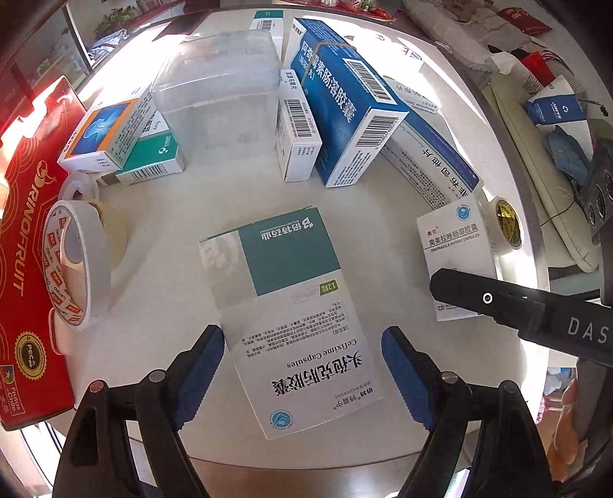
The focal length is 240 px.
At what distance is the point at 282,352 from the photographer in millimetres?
118

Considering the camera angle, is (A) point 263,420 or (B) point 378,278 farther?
(B) point 378,278

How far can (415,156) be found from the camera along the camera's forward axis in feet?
0.47

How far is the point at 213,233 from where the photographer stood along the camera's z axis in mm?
135

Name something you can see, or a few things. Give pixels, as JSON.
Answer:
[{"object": "red carton", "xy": [27, 245]}, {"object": "big blue box", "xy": [345, 95]}, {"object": "clear plastic container", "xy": [218, 84]}]

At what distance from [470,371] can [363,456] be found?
0.334ft

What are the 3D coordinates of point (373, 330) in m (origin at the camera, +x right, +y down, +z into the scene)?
(0.043, 0.040, 0.132)

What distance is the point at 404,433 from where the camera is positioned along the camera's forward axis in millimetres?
118

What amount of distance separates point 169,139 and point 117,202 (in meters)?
0.06

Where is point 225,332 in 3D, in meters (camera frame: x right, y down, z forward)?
(-0.041, 0.037, 0.118)

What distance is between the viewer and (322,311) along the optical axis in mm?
125

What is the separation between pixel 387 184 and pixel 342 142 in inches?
2.50

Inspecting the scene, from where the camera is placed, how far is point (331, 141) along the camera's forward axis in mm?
117

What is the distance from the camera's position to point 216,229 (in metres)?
0.14

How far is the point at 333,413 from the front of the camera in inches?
4.58

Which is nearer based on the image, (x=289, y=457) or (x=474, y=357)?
(x=289, y=457)

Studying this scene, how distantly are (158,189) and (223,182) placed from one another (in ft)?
0.16
